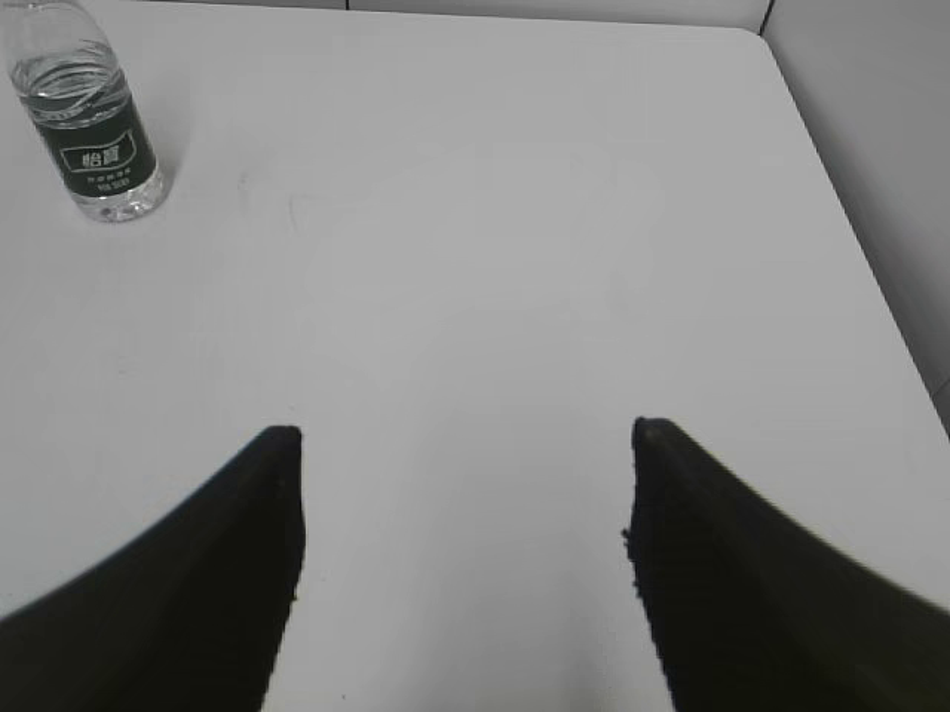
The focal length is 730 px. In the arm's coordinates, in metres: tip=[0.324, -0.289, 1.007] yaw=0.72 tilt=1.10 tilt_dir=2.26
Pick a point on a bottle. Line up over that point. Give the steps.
Bottle: at (67, 77)
Spot straight below the gripper: below the picture
Offset right in the picture ≈ -0.212 m
Offset up in the picture ≈ 0.311 m
Picture right, in the arm's axes = (cos(yaw), sin(yaw)) = (cos(0.72), sin(0.72)) = (0.752, 0.659)
Picture up, in the arm's axes = (-sin(yaw), cos(yaw)) = (-0.659, 0.752)
Move = offset right × picture right + offset up × picture up = -0.212 × (0.752, 0.659) + 0.311 × (-0.659, 0.752) = (-0.364, 0.094) m
Target = tip + move = (0.324, -0.289) + (-0.364, 0.094) = (-0.040, -0.195) m
Distance to move = √((-0.364)² + 0.094²) = 0.376 m
Lined up before moving (within 0.02 m)? 0.376 ≥ 0.02, so no
